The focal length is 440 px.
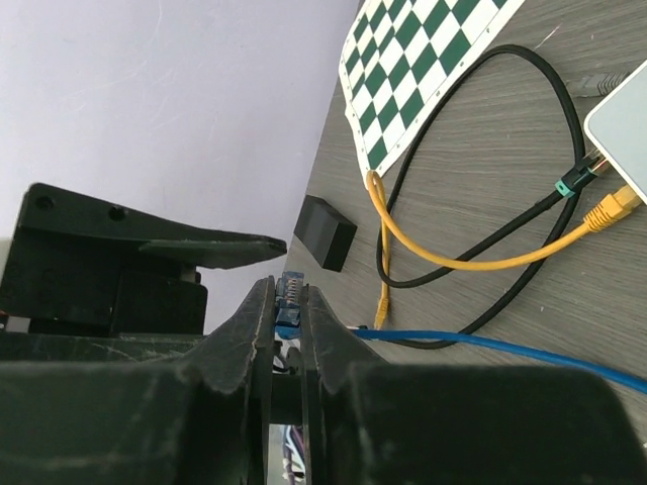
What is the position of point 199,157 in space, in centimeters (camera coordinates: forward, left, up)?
(73.5, 21.2, 14.6)

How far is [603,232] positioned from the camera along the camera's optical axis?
11.08 inches

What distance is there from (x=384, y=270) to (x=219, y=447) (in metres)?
0.419

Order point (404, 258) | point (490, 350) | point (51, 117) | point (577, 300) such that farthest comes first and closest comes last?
point (51, 117), point (404, 258), point (490, 350), point (577, 300)

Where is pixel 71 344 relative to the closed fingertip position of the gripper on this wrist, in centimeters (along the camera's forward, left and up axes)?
(3.1, 9.6, -2.6)

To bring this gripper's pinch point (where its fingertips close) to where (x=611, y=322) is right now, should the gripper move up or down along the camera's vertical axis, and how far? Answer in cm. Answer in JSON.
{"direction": "down", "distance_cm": 3.0}

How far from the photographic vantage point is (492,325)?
0.341m

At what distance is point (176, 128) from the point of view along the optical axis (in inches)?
28.01

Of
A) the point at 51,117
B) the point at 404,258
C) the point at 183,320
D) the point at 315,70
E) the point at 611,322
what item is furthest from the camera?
the point at 315,70

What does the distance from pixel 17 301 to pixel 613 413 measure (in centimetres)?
22.1

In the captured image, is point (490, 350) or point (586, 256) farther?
point (490, 350)

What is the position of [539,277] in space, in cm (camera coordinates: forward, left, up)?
(31.5, -15.1, -2.5)

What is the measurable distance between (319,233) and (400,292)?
0.584ft

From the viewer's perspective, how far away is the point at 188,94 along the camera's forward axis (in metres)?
0.707

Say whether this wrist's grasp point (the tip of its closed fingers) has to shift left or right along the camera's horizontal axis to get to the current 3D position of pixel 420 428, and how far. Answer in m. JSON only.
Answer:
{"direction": "right", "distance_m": 0.019}

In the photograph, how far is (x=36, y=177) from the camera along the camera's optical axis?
2.146ft

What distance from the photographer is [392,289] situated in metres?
0.468

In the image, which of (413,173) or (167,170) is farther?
(167,170)

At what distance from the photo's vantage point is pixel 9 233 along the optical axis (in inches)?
25.91

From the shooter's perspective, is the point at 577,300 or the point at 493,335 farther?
the point at 493,335

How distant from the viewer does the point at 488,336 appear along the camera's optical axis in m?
0.343

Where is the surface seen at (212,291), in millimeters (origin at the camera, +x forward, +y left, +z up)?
(803, 207, -91)

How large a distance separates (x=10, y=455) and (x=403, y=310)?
0.430 m

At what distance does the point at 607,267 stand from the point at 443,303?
0.473ft

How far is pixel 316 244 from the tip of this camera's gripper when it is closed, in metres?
0.451

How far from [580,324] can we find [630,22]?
0.199m

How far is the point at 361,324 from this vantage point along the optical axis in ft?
1.591
